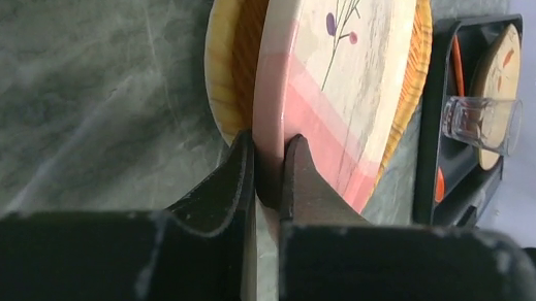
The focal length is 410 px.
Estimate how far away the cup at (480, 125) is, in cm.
46.0
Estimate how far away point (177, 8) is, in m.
0.172
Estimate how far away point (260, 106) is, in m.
0.117
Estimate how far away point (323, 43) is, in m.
0.165
